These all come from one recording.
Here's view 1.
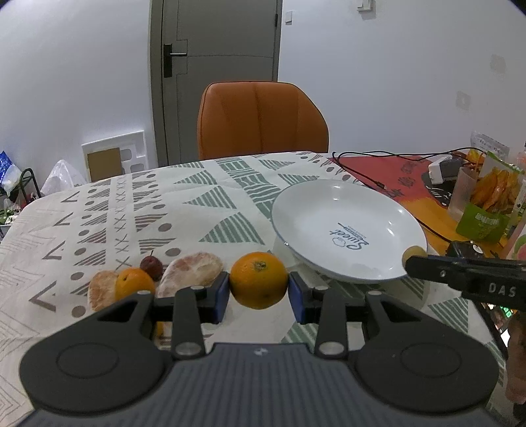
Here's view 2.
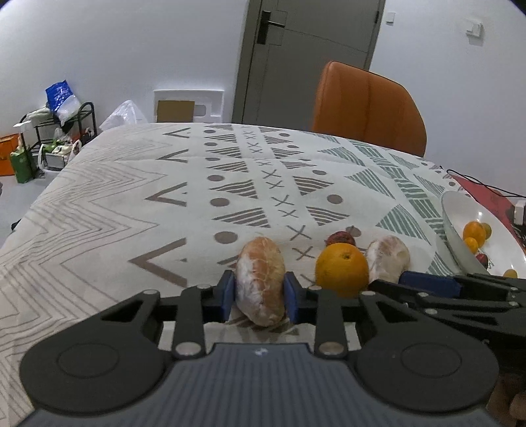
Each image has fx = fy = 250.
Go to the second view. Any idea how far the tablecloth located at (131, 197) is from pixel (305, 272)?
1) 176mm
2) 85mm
1) 176mm
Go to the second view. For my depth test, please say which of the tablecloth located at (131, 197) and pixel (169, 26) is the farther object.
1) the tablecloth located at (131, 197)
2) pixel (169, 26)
2) pixel (169, 26)
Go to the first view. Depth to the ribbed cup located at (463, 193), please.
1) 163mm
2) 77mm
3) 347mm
3) 347mm
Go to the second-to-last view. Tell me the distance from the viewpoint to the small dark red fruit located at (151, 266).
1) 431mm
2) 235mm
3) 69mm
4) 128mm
2) 235mm
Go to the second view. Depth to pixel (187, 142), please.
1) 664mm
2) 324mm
2) 324mm
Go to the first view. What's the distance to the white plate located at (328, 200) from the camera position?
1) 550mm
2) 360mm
2) 360mm
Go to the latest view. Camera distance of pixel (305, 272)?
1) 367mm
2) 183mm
2) 183mm
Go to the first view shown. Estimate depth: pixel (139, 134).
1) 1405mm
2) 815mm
1) 1405mm
